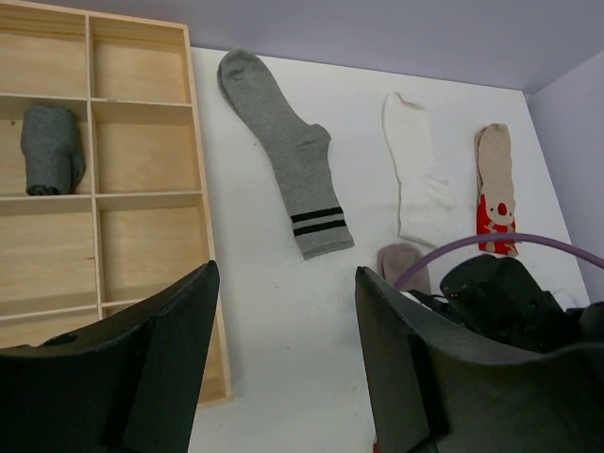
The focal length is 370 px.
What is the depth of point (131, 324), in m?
0.085
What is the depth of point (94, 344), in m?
0.068
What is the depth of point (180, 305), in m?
0.104
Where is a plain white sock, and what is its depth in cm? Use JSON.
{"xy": [416, 179], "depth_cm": 58.7}
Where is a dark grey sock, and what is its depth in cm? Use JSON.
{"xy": [52, 149], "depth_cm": 36.3}
